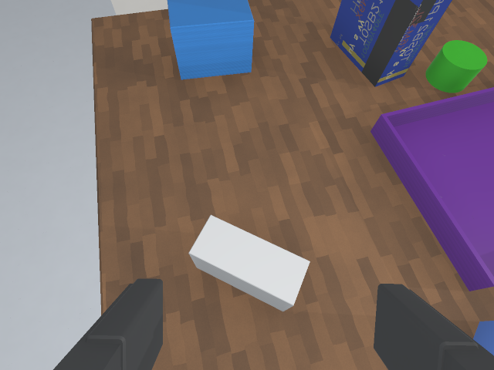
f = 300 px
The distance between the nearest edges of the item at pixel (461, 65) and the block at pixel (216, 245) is 23 centimetres.
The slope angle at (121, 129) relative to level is 0 deg.
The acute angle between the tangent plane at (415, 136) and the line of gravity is 90 deg.
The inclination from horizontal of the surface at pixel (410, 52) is 90 deg.
